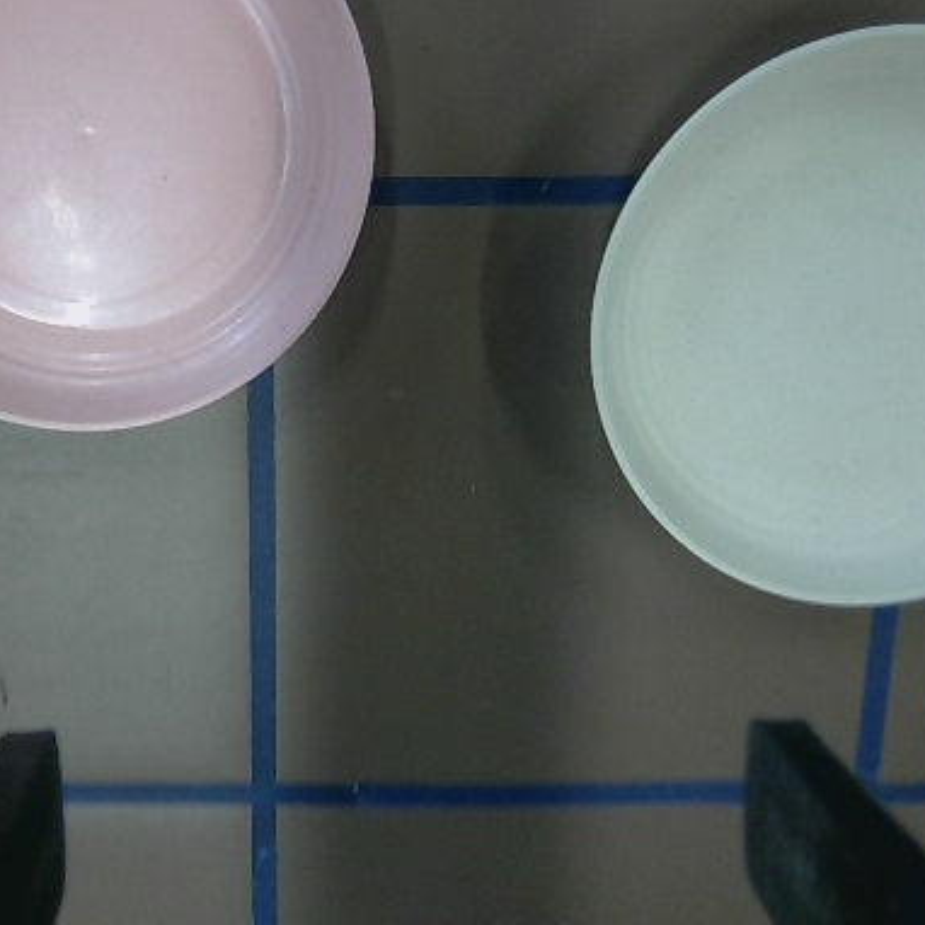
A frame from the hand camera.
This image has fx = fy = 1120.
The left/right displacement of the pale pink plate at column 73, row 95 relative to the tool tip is 9.6 cm to the left.
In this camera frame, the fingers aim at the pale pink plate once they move up.
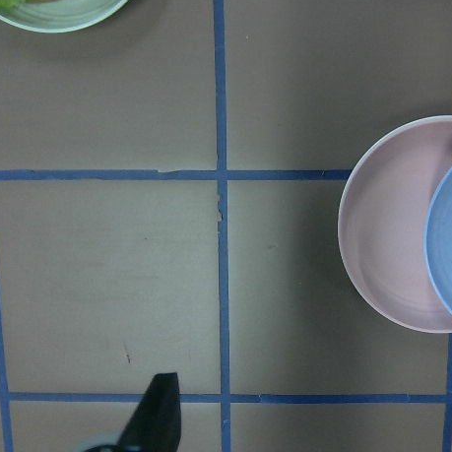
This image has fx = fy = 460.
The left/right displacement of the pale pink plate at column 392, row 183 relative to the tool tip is 9.6 cm to the right.
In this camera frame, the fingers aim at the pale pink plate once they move up.
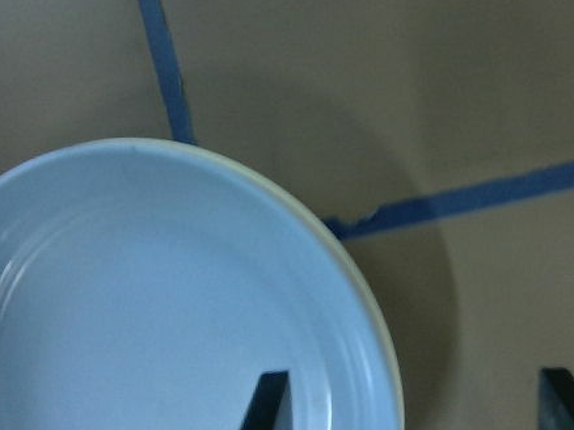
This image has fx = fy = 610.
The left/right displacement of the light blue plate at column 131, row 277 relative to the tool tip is 10.9 cm to the left.
